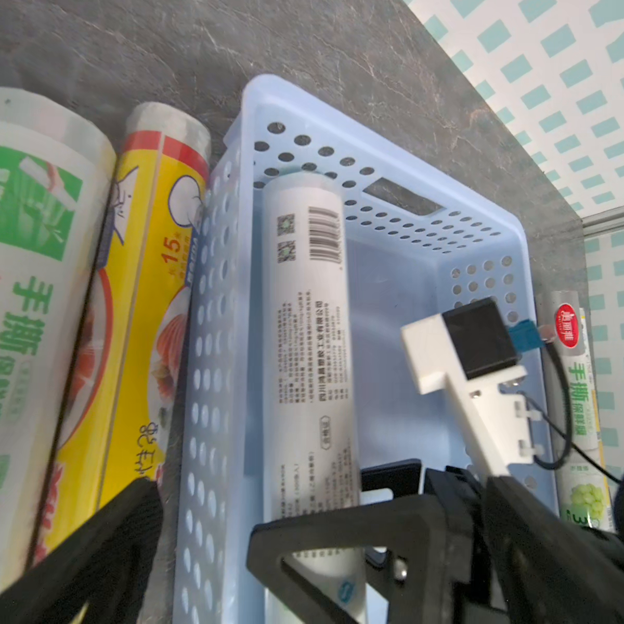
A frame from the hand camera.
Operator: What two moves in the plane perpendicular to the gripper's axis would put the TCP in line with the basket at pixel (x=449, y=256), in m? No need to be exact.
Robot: 0.12 m to the right and 0.02 m down
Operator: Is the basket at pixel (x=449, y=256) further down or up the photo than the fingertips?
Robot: up
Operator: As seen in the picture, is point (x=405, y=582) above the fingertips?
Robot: no
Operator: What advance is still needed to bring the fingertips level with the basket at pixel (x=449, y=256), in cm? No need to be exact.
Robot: approximately 25 cm
